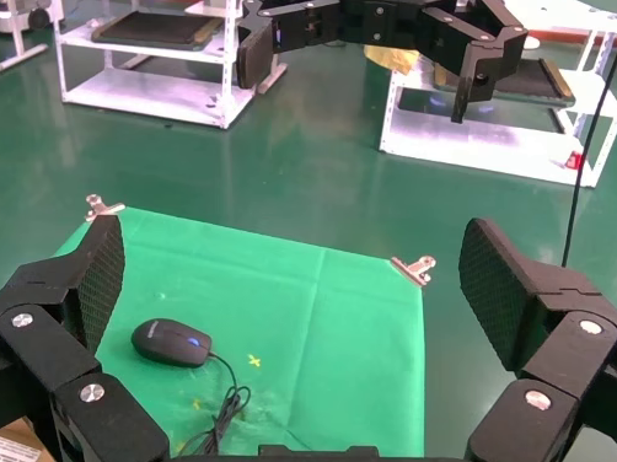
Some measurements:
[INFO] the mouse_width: 5 cm
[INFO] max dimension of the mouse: 10 cm
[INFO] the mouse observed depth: 68 cm
